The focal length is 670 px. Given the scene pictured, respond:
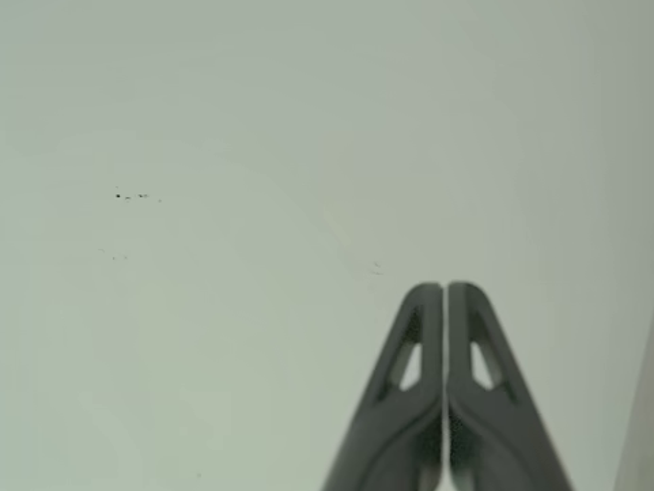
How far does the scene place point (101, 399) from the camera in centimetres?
88.3

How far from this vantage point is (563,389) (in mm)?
774

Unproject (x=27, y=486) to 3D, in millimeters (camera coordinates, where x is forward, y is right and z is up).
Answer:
(1002, -421, -343)

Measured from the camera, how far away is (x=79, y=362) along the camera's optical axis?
0.85 m

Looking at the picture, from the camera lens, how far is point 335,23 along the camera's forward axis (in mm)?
585

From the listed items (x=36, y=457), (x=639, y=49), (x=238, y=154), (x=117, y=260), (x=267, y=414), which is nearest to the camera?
(x=639, y=49)

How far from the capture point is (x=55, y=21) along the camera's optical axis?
629mm

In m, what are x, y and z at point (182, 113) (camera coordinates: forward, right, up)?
(0.659, -0.133, 0.124)

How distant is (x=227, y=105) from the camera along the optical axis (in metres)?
0.65

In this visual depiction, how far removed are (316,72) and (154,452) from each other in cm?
57.5

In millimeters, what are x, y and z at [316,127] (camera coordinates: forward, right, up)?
(642, -8, 112)

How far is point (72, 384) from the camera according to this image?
2.865 feet

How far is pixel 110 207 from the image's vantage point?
72.4cm

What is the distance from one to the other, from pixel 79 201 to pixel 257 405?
0.32m

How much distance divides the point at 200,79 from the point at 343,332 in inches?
12.40

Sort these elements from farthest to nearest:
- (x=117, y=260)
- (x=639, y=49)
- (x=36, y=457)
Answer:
(x=36, y=457)
(x=117, y=260)
(x=639, y=49)

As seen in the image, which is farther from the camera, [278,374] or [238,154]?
[278,374]

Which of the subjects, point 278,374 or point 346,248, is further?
point 278,374

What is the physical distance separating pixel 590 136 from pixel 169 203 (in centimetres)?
42.5

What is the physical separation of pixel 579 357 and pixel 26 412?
709 mm

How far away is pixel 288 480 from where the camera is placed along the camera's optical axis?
0.91 m

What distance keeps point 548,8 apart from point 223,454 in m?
0.68
